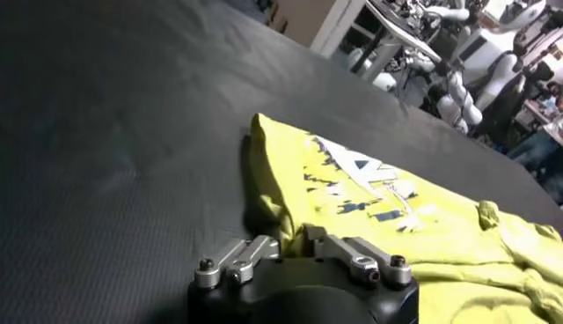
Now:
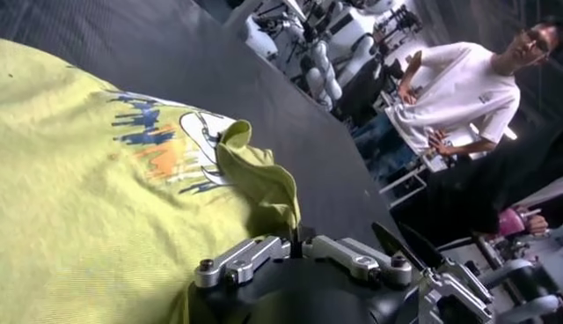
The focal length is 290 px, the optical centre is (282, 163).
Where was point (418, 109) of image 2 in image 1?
out of view
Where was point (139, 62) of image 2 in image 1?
[411, 160]
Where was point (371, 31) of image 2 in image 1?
[511, 48]
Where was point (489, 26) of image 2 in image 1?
out of view
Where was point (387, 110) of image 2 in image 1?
[548, 128]
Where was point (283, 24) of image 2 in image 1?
[406, 61]
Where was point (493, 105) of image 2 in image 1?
out of view
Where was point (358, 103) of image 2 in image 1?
[496, 120]
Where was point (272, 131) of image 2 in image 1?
[481, 187]
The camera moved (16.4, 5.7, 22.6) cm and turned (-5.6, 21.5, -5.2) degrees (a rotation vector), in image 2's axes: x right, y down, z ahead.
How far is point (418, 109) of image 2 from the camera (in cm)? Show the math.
Same point in image 1: out of view, so can't triangulate
Estimated depth ≈ 166.8 cm
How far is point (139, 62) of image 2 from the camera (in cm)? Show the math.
Same point in image 1: (411, 160)
Lens distortion: small
With the camera's turn undone = (411, 160) rotated by (5.6, -21.5, 5.2) degrees = (296, 139)
Shift in x = 296 - 139 = 157 px
Pixels from centre = 296 - 282 = 14 px
Depth = (focal length × move right - pixels from centre × move ahead) / shift = (290 × 16.4 - 14 × 22.6) / 157 = (4756 - 316.4) / 157 = 4439.6 / 157 = 28.3 cm
